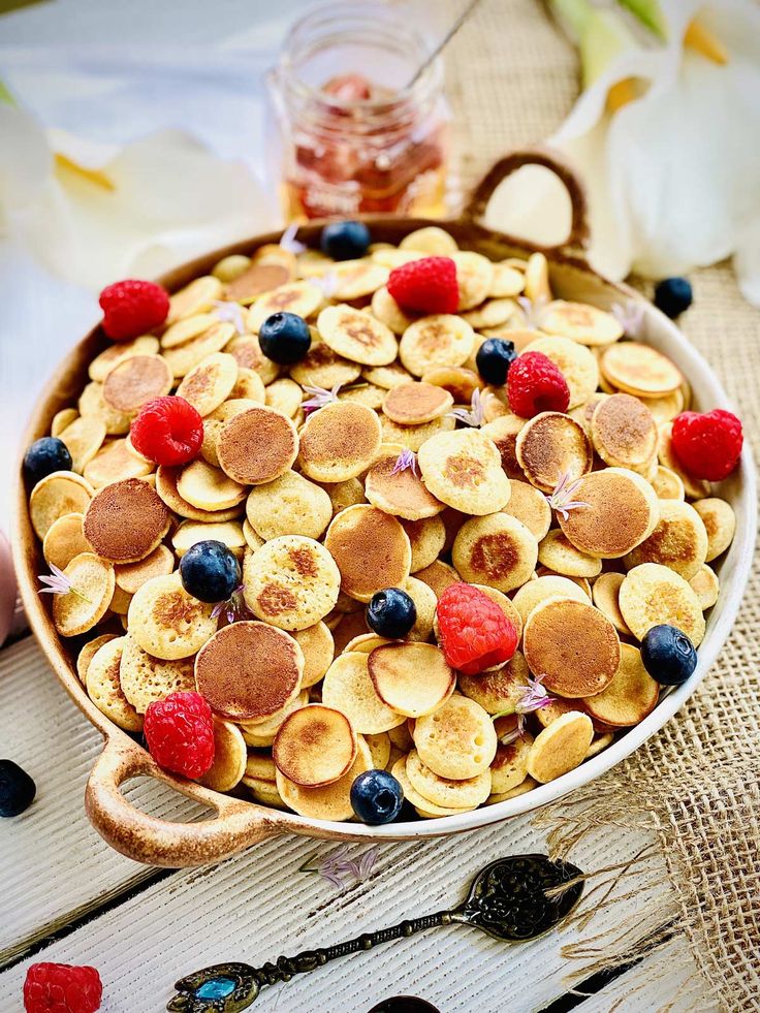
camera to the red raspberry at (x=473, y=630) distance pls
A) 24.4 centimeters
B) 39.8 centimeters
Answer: B
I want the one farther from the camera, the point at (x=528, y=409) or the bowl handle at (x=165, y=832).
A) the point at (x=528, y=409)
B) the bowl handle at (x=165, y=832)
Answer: A
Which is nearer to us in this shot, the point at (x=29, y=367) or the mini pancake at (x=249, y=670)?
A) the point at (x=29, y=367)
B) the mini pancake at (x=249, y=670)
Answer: B
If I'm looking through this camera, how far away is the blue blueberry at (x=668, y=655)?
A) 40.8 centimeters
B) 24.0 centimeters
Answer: A
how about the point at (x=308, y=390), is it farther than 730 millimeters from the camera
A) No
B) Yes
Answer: A
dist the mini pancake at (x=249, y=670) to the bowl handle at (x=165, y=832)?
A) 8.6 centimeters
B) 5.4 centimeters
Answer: B
